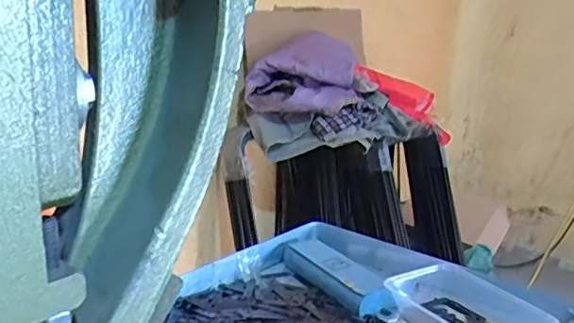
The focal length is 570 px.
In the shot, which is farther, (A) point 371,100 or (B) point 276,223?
(B) point 276,223

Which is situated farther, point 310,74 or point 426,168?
point 426,168

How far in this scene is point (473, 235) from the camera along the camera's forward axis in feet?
7.907

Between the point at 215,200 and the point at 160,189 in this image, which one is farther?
the point at 215,200

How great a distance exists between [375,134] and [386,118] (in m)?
0.058

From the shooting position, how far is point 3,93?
15.5 cm

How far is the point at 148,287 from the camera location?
0.676ft

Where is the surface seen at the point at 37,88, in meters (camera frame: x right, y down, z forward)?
(-0.071, -0.021, 0.163)

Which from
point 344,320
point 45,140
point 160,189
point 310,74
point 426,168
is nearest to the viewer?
point 45,140

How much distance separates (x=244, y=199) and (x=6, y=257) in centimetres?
140.4

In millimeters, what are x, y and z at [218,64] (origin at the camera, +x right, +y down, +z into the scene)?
(-26, -37, 216)

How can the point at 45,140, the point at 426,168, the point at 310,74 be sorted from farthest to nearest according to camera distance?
the point at 426,168 > the point at 310,74 > the point at 45,140

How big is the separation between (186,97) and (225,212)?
1421mm

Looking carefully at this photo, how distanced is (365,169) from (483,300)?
942 millimetres

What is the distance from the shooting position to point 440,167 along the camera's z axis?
5.866 ft

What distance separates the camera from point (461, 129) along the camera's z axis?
8.772 ft

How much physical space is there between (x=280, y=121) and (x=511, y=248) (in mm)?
1660

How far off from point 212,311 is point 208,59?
447 millimetres

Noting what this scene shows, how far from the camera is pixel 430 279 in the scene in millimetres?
694

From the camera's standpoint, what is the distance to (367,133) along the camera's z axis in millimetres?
1575

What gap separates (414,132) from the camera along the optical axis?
5.579 feet

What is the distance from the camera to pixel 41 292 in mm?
175

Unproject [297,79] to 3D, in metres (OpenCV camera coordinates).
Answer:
(0.029, -0.221, 1.549)
